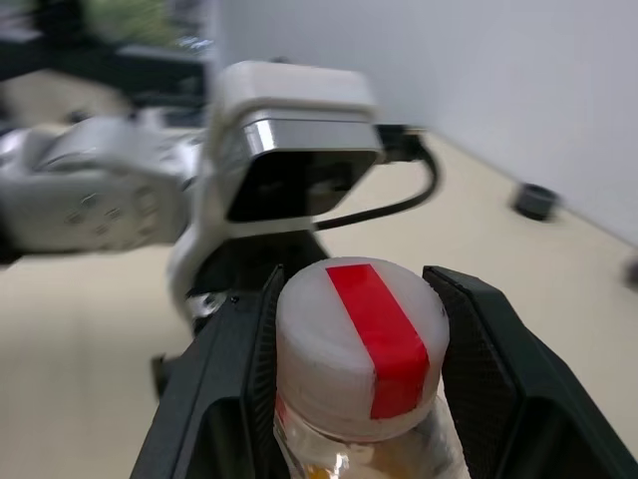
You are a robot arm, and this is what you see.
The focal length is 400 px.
**Give me the range from the camera to the surface at (253, 363). Give it in cm. Number only.**
6.6

**Which of these two is further from the camera: the surface at (91, 176), the surface at (457, 366)?**
surface at (91, 176)

**If I'm looking through this camera, how far away is the surface at (258, 157), in cm? Number only.**
10.5

**I need the actual distance from the surface at (457, 305) to the surface at (193, 273), not the on-screen one. Give it in cm. Number only.**
11.4

**Relative to the camera, is the surface at (457, 305) farther off than the surface at (193, 273)?**
no

